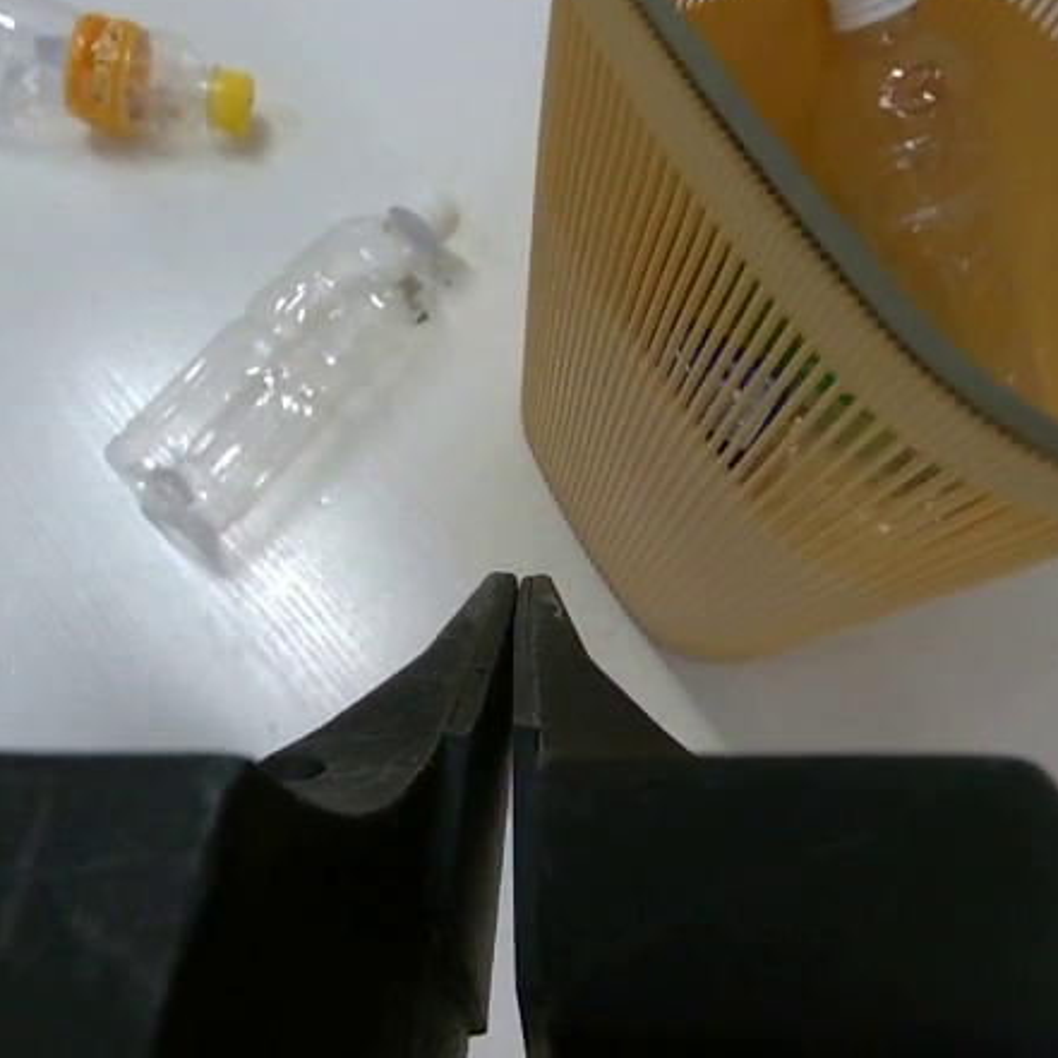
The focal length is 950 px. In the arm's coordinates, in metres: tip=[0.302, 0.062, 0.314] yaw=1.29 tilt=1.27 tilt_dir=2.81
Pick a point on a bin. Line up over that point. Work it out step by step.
Bin: pixel (773, 339)
Spot straight below the gripper: (447, 769)
Offset right in the picture ≈ 0.062 m
Offset up in the picture ≈ 0.073 m
Picture right, in the arm's axes = (cos(yaw), sin(yaw)) = (cos(1.29), sin(1.29)) = (0.277, 0.961)
Picture up, in the arm's axes = (-sin(yaw), cos(yaw)) = (-0.961, 0.277)
Move = offset right × picture right + offset up × picture up = 0.062 × (0.277, 0.961) + 0.073 × (-0.961, 0.277) = (-0.053, 0.080) m
Goal = tip + move = (0.302, 0.062) + (-0.053, 0.080) = (0.249, 0.142) m
Length of the move = √((-0.053)² + 0.080²) = 0.096 m
Lined up to begin with (within 0.02 m)? 0.096 ≥ 0.02, so no
